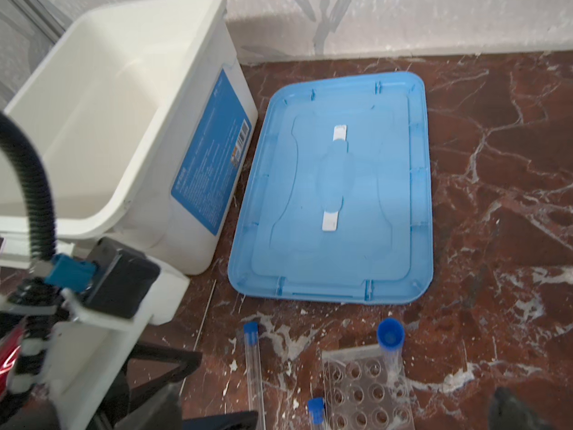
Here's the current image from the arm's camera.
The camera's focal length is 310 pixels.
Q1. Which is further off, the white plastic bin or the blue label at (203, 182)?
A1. white plastic bin

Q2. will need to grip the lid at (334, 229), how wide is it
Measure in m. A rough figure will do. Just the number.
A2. 0.25

